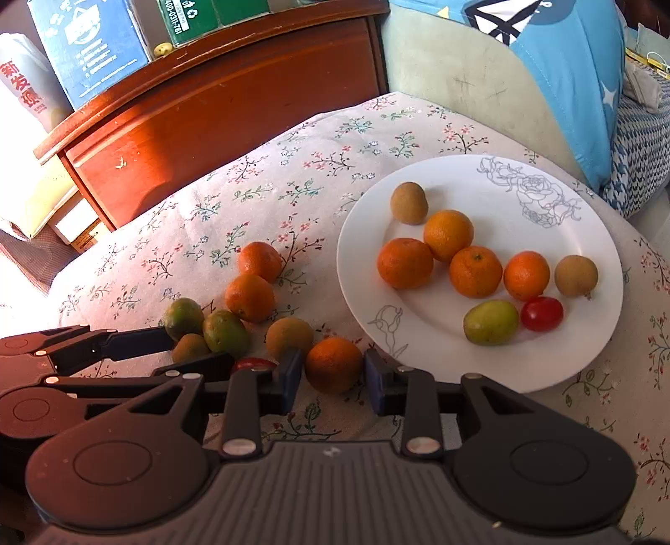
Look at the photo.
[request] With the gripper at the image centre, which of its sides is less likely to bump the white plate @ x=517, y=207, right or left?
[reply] left
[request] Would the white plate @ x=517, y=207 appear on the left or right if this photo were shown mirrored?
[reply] left
